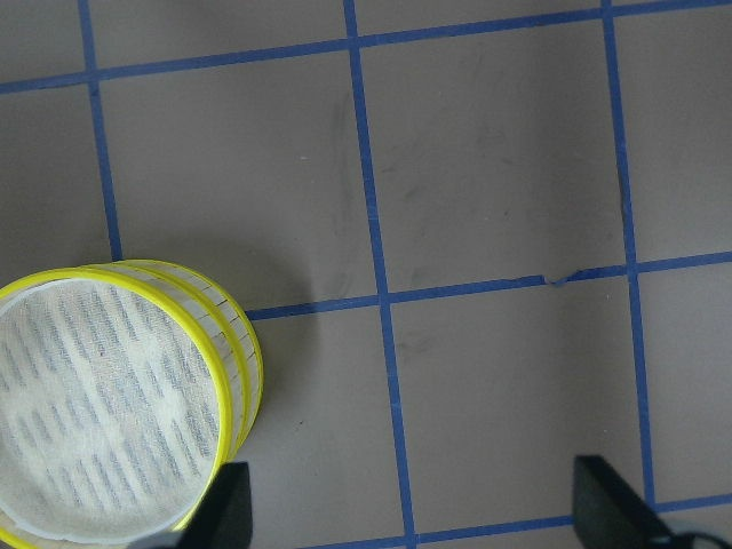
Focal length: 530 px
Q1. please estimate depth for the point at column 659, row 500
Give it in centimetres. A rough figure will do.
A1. I'd say 52cm.

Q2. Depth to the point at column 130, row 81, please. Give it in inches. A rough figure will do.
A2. I'd say 19in.

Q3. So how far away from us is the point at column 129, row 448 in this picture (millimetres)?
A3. The depth is 421mm.

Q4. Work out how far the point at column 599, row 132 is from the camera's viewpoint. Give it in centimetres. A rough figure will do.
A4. 49cm from the camera.

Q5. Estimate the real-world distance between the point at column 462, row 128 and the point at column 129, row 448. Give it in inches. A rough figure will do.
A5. About 16in apart.

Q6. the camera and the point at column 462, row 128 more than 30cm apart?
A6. Yes.

